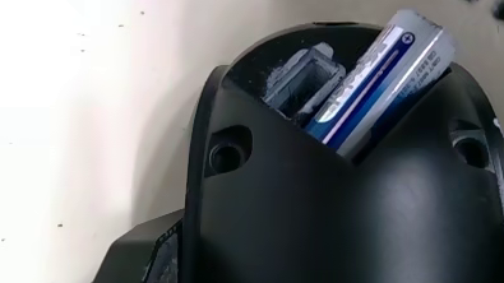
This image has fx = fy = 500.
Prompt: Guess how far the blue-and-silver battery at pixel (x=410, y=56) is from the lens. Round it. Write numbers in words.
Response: nine centimetres

